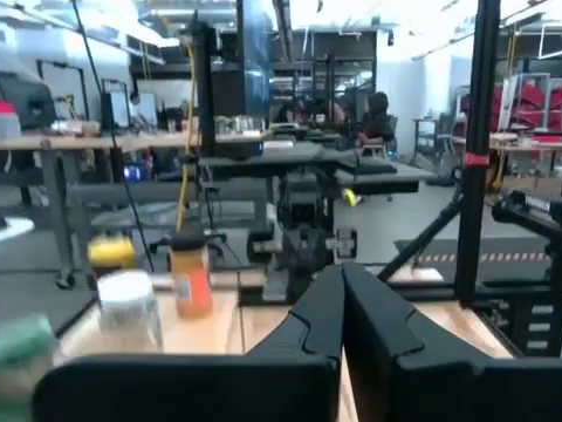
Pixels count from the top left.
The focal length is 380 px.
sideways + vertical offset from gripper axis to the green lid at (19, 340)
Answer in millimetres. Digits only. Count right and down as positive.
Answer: [-229, 130]
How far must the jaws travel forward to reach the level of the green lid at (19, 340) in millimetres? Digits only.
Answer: 136
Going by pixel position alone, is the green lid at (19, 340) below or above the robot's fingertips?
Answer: below
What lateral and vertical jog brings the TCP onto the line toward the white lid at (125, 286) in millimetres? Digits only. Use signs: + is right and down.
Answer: [-187, 133]
